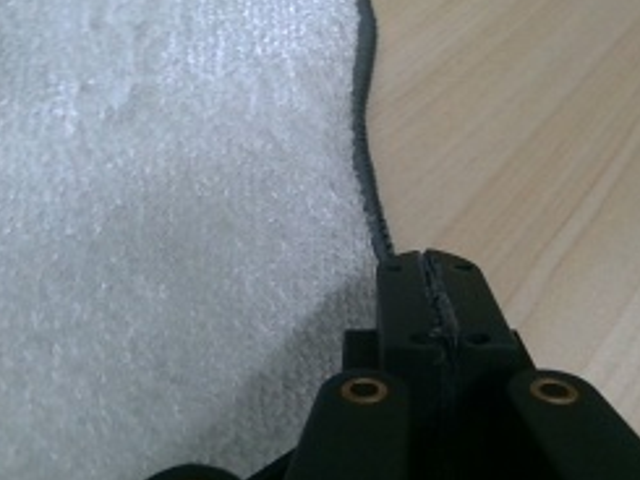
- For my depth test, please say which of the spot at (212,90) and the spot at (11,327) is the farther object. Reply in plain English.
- Farther: the spot at (212,90)
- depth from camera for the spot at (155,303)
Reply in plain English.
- About 12.4 centimeters from the camera.
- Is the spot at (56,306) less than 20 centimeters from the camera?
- yes
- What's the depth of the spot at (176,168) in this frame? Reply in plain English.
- It's roughly 13.6 centimeters from the lens.
